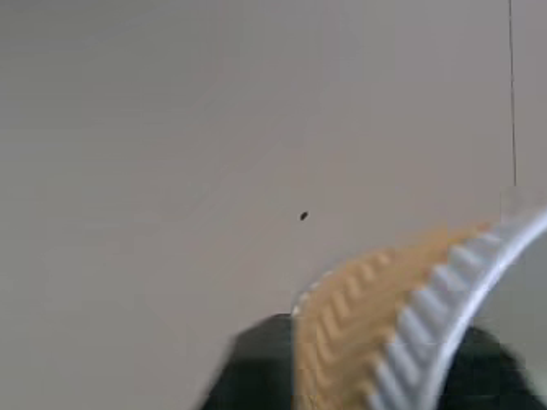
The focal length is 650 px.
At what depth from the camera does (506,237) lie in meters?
0.08

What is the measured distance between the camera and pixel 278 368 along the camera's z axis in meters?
0.07

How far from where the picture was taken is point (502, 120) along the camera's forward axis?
0.694ft

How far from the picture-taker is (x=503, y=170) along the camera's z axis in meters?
0.21

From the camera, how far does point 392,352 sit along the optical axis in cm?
7.5
